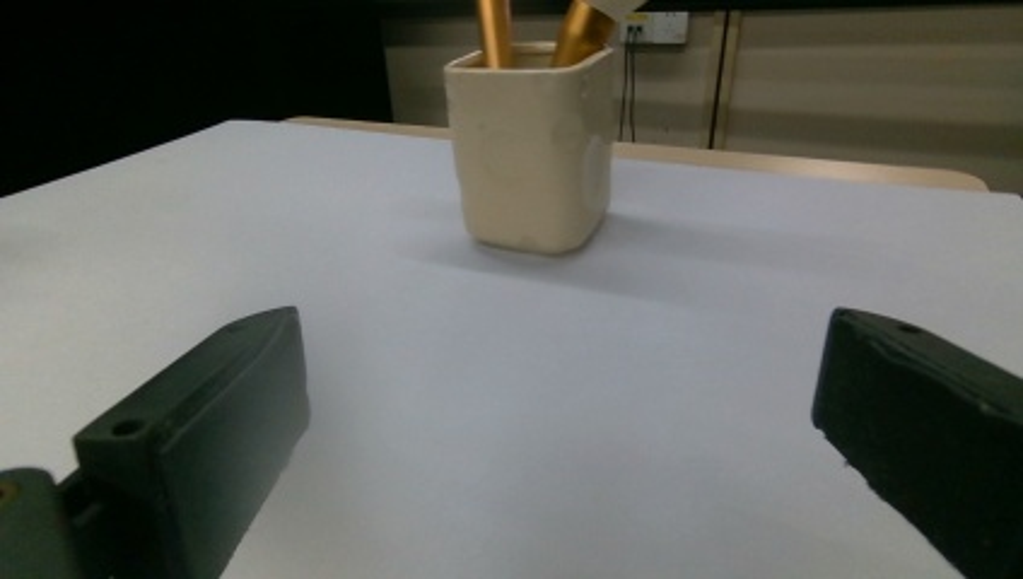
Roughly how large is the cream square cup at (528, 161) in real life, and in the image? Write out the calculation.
Actual span ≈ 13.1 cm
Edges: (528, 44), (528, 249)
Apparent span = 249 - 44 = 205 px
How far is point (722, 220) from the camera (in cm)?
34.1
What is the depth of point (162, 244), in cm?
37.5
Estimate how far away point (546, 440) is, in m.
0.202
